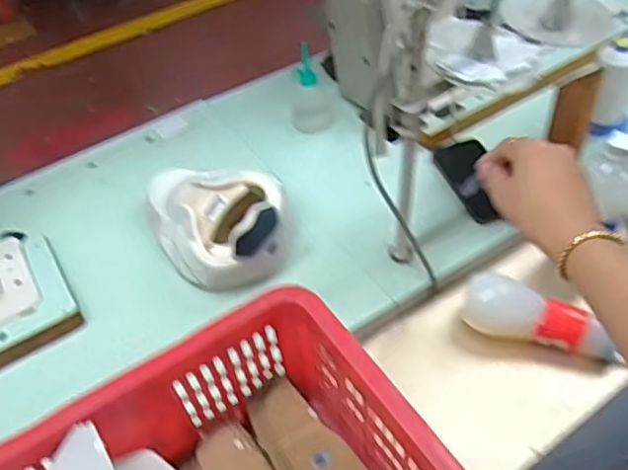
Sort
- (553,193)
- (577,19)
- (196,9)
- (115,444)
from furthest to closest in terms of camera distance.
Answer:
(196,9), (577,19), (115,444), (553,193)

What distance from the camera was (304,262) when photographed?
813 millimetres

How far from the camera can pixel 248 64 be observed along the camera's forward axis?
279.9 centimetres

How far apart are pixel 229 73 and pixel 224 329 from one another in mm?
2362

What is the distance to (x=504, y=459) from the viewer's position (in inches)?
25.72

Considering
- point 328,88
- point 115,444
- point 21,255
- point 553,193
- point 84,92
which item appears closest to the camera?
point 553,193

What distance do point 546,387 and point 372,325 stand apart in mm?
207

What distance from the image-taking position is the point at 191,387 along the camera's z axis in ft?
1.93

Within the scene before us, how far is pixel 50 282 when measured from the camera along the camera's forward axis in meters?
0.80

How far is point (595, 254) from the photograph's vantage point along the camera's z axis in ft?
1.32

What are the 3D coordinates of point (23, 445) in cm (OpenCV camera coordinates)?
(-24.8, 18.0, 52.7)

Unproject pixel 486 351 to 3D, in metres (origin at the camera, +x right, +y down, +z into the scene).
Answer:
(0.204, 0.137, 0.731)

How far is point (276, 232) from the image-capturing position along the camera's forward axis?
75.4cm

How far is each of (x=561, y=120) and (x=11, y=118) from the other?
6.976 ft

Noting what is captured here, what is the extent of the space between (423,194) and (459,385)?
0.958ft

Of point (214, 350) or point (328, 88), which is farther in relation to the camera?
point (328, 88)

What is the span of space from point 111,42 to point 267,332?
7.775ft

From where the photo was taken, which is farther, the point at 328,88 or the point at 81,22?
the point at 81,22

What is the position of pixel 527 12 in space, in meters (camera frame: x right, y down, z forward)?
(0.252, -0.262, 0.729)

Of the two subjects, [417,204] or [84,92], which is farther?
[84,92]

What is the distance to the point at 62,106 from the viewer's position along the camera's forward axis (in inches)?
95.21

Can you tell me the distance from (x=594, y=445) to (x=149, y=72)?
244.4 centimetres

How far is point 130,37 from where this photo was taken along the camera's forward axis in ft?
8.80
